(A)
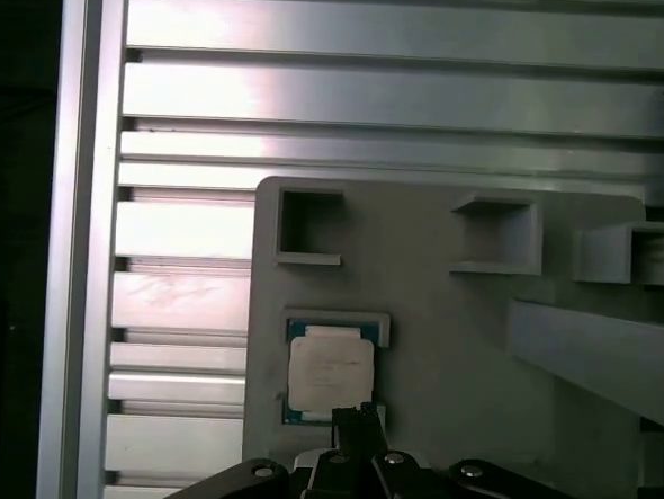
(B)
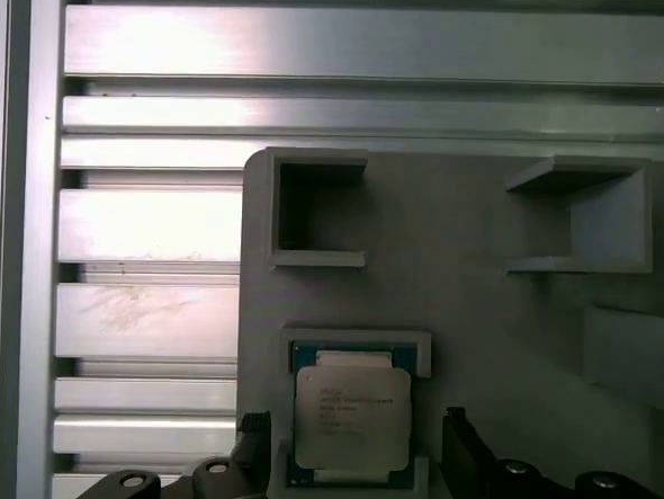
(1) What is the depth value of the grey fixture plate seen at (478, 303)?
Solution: Close to 18.2 centimeters.
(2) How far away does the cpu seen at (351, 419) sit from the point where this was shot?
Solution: Roughly 16.6 centimeters from the viewpoint.
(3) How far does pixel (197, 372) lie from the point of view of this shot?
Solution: About 18.8 centimeters.
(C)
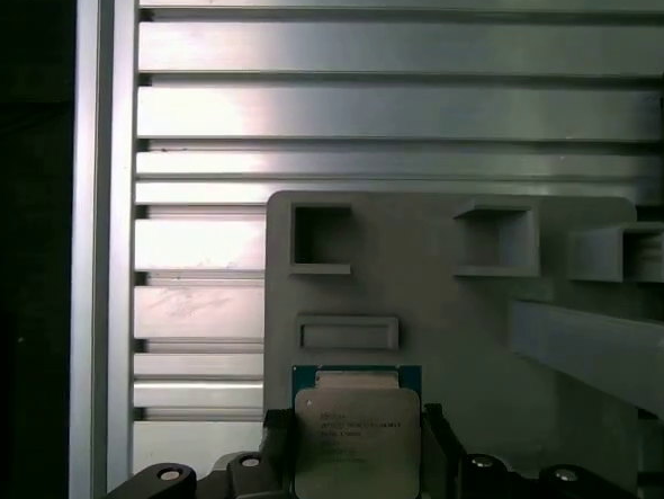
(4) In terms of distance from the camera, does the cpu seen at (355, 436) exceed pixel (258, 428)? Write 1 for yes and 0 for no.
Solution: 0
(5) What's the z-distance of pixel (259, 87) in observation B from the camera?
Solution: Pixel (259, 87) in observation B sits about 19.3 centimeters away.
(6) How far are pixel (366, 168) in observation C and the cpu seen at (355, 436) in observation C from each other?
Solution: It comes to 16.4 centimeters.
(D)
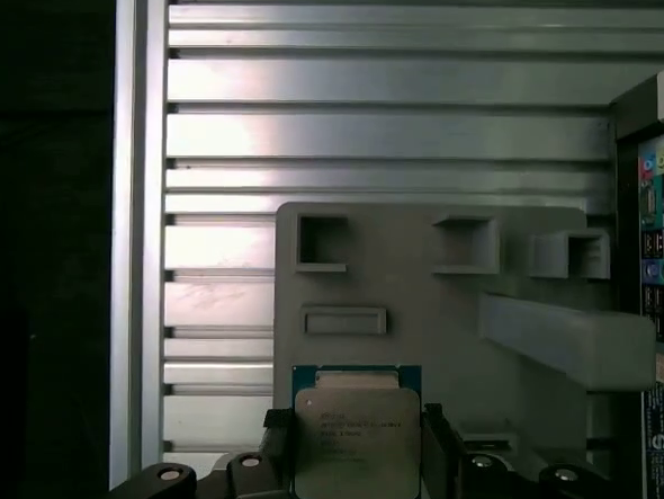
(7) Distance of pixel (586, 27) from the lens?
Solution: The depth is 32.4 centimeters.
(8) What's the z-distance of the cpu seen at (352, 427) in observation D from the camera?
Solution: I'd estimate 15.0 centimeters.
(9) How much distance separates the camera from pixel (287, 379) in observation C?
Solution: Looks like 25.5 centimeters.
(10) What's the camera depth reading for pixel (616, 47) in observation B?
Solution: 19.4 centimeters from the camera.
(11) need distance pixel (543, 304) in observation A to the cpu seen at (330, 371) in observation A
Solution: Approximately 11.2 centimeters.
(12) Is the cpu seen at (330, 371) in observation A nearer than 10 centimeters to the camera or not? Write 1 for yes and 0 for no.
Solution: 0
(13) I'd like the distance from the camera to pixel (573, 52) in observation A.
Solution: Close to 25.8 centimeters.
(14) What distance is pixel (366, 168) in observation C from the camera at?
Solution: Close to 26.9 centimeters.
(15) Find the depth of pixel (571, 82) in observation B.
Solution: I'd estimate 19.3 centimeters.
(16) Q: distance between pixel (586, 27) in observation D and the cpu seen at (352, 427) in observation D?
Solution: roughly 33.4 centimeters
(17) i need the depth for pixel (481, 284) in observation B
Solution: It's 18.2 centimeters away.
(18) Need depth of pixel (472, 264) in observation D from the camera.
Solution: 30.9 centimeters from the camera.
